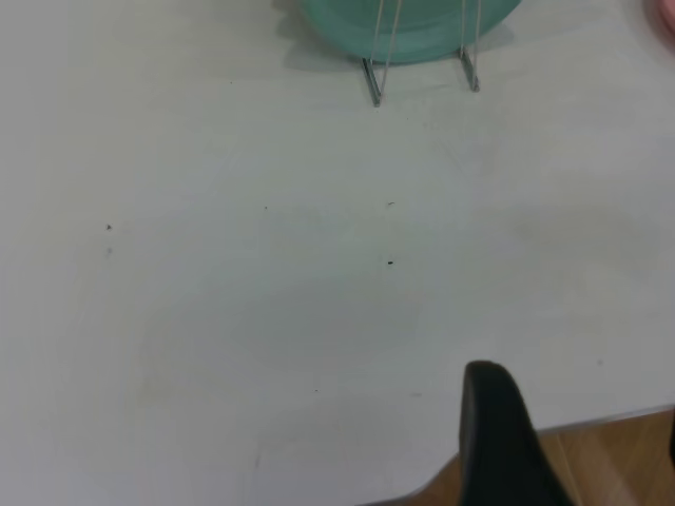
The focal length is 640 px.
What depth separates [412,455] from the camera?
41.1 cm

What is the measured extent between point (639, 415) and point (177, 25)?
0.491 m

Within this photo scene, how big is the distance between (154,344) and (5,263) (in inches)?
5.27

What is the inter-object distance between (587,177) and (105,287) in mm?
374

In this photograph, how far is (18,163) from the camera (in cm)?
52.0

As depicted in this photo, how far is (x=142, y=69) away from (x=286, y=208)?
0.630 feet

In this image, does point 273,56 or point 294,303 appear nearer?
point 294,303

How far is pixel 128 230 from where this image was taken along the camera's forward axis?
19.32 inches

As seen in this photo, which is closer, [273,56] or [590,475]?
[590,475]

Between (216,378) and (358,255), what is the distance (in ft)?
0.440

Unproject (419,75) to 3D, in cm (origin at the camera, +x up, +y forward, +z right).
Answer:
(16.0, 55.8, 6.4)

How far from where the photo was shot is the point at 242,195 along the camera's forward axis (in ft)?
1.653

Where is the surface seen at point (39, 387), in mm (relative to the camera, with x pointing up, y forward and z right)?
(-85, 436, -204)

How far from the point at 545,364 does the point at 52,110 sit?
17.33 inches

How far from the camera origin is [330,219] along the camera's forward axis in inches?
19.40

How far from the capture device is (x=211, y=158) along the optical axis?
20.48 inches

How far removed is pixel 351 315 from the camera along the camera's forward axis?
456 mm

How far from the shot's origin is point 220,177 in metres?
0.512

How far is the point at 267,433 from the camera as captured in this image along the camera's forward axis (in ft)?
1.376

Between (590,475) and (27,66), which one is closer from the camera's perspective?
(590,475)

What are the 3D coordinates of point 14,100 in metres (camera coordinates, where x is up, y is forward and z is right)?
(0.135, 0.550, -0.278)
